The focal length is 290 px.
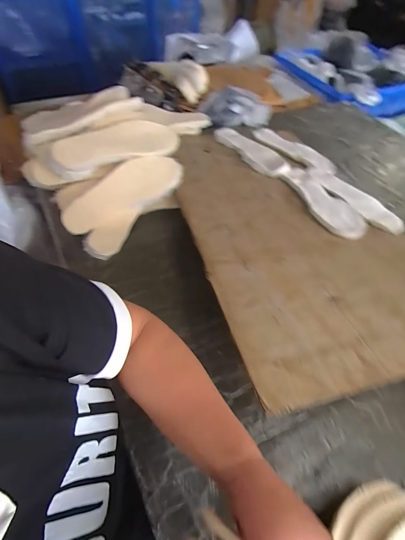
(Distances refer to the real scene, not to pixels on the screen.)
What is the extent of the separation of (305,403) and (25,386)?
0.319 m

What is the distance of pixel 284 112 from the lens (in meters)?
1.102

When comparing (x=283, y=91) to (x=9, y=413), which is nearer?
(x=9, y=413)

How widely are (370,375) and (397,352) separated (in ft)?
0.205

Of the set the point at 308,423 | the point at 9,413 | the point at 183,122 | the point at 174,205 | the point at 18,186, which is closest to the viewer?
the point at 9,413

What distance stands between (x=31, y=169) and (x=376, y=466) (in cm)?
85.4

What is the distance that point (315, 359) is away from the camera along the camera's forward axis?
0.411 m

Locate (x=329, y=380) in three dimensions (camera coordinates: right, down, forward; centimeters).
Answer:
(17.5, 15.2, 39.2)

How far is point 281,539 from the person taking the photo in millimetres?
214

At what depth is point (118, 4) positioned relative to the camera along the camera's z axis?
2.059 meters

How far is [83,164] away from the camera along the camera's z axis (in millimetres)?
600

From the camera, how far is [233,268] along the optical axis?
1.691 feet

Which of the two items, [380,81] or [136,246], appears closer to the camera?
[136,246]

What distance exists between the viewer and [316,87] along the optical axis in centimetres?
124.3

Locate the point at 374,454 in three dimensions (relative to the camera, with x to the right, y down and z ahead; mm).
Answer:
(265, 284, 439)

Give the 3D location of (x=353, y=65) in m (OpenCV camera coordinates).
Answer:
(0.696, -0.944, 1.319)

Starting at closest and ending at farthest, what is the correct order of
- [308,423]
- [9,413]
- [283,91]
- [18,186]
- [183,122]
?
[9,413]
[308,423]
[18,186]
[183,122]
[283,91]

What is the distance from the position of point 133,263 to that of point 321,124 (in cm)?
95.7

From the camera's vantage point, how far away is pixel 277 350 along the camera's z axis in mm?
411

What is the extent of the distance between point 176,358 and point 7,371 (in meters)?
0.167

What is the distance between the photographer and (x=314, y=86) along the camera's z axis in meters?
1.253

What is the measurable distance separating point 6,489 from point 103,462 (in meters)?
0.098

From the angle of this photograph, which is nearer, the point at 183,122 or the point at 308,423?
the point at 308,423
